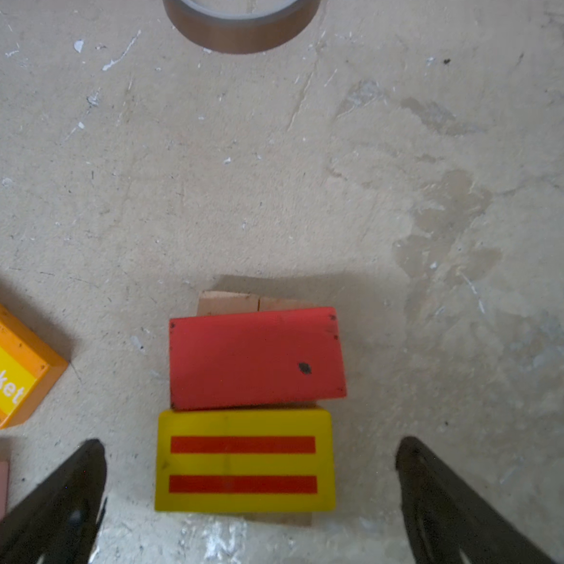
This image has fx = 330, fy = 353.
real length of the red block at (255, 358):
5.9 centimeters.
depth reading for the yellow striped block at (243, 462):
10.7 centimeters.
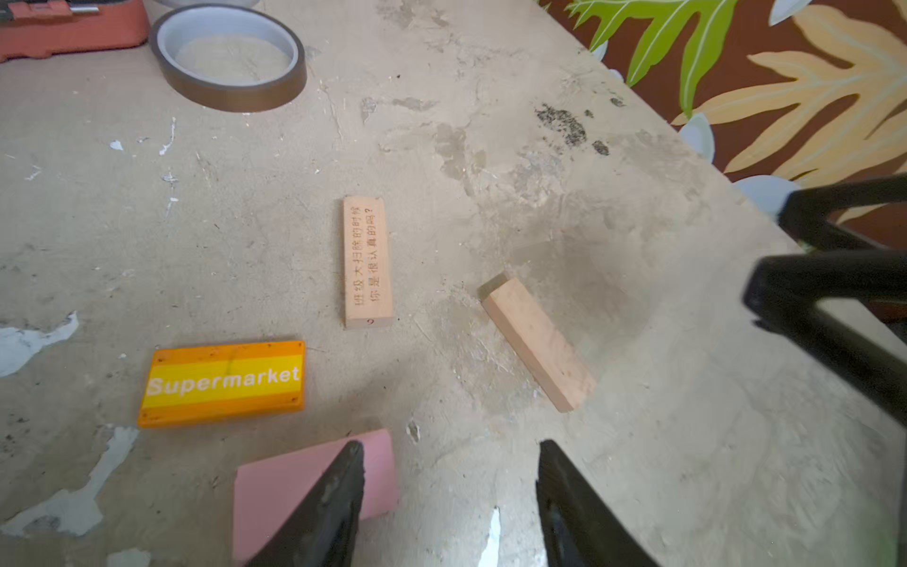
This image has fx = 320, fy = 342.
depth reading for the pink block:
12.6 centimeters.
